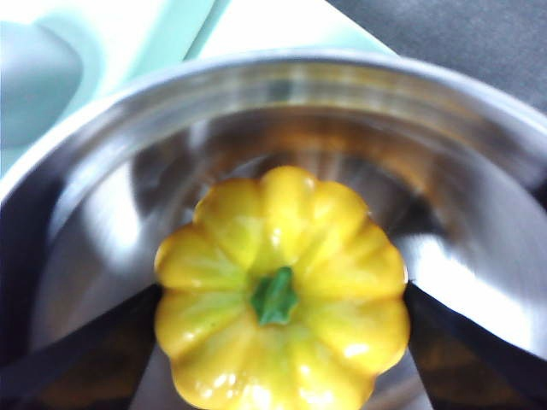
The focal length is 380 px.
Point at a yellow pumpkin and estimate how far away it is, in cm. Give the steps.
Position in the image: (282, 283)
Edges: (164, 288), (403, 288)
Apparent span = 403 - 164 = 239 px
Real span ≈ 6.7 cm
Distance from the camera = focal length · real span / apparent span = 380 · 6.7 / 239 = 10.7 cm
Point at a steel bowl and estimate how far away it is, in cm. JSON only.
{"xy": [282, 81], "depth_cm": 12.0}
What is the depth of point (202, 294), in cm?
10.4
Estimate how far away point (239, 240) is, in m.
0.107
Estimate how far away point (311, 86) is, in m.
0.126
